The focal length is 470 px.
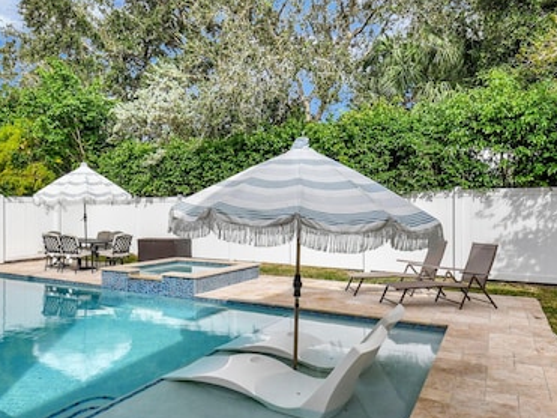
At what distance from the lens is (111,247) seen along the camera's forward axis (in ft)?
42.4

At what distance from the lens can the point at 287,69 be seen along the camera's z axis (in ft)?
52.4

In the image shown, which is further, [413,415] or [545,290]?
[545,290]

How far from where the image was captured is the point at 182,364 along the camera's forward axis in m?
5.58

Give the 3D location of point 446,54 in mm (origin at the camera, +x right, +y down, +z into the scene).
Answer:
(5612, -5187, 17076)

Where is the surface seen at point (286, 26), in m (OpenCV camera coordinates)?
(0.20, -6.63, 17.76)

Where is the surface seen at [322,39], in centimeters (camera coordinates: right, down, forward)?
(148, -605, 1764)

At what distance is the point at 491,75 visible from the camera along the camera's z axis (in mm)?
15007

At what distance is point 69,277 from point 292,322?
262 inches

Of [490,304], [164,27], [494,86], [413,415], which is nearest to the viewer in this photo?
[413,415]

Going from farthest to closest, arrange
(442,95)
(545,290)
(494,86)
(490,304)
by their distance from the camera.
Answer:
(442,95) > (494,86) > (545,290) > (490,304)

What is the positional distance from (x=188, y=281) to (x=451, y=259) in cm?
635

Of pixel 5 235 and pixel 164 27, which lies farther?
pixel 164 27

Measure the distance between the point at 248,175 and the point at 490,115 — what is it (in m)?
8.11

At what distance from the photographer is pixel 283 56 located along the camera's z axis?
16.0 meters

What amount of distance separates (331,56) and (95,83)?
959cm

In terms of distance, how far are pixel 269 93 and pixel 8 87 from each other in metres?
15.6

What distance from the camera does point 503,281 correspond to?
446 inches

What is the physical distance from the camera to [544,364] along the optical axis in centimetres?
531

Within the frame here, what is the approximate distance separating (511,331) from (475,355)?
1.46m

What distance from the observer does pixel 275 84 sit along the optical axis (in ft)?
52.2

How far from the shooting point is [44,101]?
17832 millimetres
